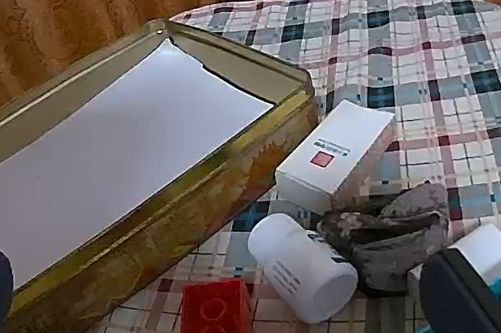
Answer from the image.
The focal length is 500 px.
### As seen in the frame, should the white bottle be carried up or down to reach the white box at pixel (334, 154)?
up

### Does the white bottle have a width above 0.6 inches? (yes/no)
yes

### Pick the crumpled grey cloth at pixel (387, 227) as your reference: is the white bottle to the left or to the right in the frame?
left

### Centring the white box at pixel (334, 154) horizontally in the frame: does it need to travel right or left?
left

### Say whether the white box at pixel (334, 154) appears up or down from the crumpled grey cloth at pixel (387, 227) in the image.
up

